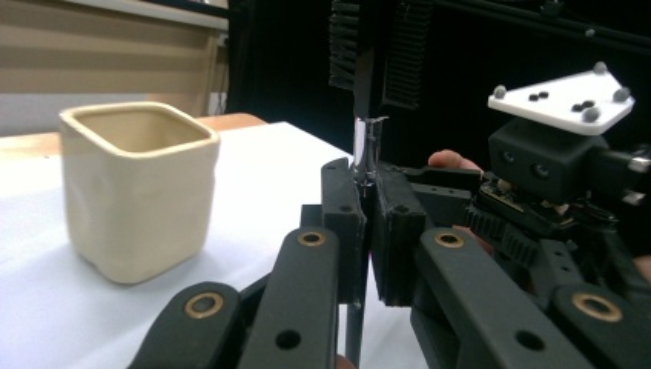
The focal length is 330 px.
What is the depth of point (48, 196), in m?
0.301
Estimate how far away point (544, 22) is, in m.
0.926
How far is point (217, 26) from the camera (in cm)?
170.7
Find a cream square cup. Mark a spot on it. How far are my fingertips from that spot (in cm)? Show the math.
Where the fingertips would meet: at (355, 190), depth ≈ 11.2 cm
Cream square cup: at (142, 237), depth ≈ 21.9 cm
Forward = object depth - fingertip depth = 21.9 - 11.2 = 10.7 cm
Right of the fingertips ≈ -13.1 cm
Down from the fingertips ≈ 3.3 cm
Distance = √(forward² + right² + down²) = √(10.7² + (-13.1)² + 3.3²) = 17.2 cm
